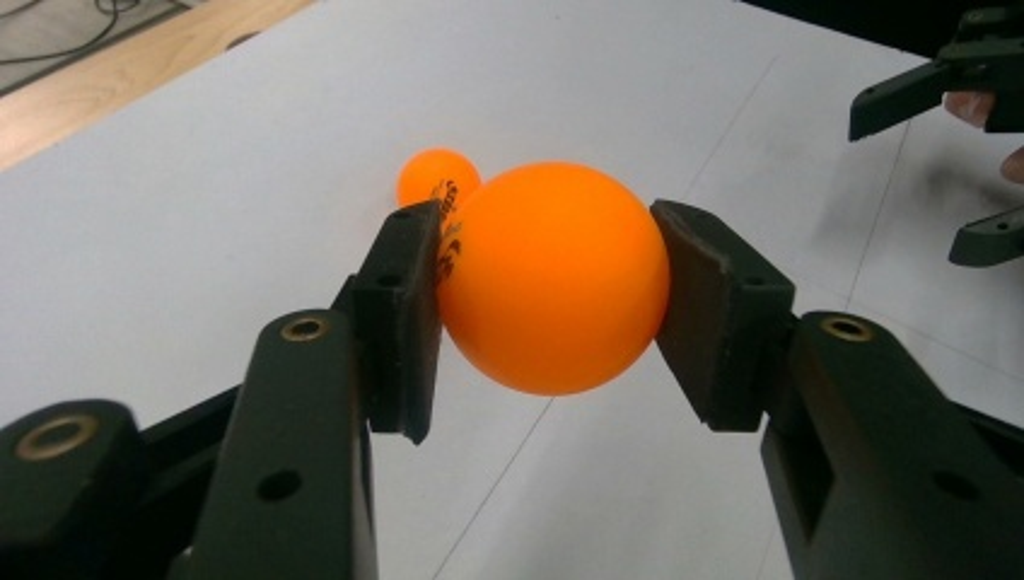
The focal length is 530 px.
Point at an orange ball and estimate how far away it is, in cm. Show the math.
Position in the image: (551, 262)
Opposite edges: (440, 279), (667, 279)
Size in pixels = 667 - 440 = 227 px
Physical size ≈ 4.2 cm
Distance = focal length * physical size / size in pixels = 530 * 4.2 / 227 = 9.8 cm
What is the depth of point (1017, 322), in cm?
24.7
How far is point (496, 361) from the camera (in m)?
0.097
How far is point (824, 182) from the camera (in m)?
0.298
